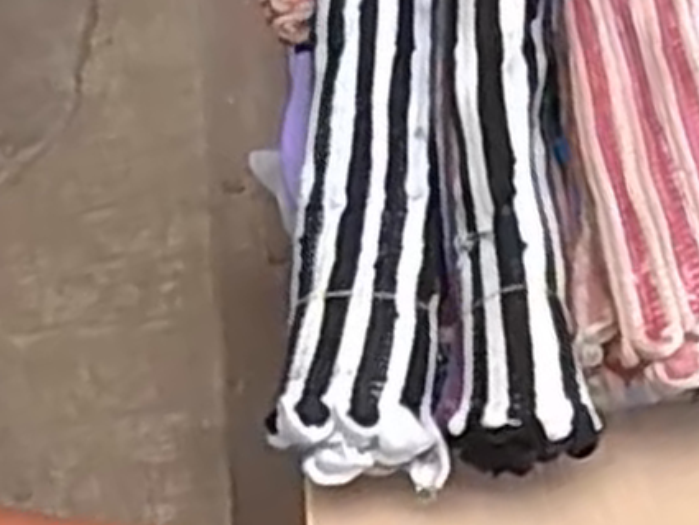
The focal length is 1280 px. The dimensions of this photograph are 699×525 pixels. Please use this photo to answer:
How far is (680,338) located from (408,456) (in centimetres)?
15.7

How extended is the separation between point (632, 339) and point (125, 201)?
0.957 m

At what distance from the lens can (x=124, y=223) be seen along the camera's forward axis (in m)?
1.487

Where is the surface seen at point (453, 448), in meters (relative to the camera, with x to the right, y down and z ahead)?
(0.055, 0.098, 0.679)

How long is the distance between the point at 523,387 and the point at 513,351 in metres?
0.020

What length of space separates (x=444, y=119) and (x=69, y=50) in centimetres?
94.7

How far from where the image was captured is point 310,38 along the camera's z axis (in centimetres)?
83.1

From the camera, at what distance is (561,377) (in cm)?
66.2

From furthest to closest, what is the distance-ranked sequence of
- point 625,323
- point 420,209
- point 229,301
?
point 229,301
point 420,209
point 625,323

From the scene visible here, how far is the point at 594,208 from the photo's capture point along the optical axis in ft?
2.234

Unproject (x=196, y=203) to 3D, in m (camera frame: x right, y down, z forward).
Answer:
(-0.176, -0.069, 1.502)

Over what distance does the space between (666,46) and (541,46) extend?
0.084 m

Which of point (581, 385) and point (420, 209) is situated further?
point (420, 209)

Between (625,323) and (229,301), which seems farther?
(229,301)

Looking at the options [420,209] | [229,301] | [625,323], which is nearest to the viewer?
[625,323]

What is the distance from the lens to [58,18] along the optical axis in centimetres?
160.8

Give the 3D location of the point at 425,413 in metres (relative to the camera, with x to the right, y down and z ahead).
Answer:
(0.041, 0.081, 0.689)

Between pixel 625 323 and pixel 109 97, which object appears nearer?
pixel 625 323

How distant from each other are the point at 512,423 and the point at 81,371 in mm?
817

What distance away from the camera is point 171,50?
5.186ft

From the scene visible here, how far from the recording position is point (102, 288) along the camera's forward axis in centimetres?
144.7

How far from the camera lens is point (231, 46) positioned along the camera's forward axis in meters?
1.564

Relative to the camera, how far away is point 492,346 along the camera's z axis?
66.7 cm
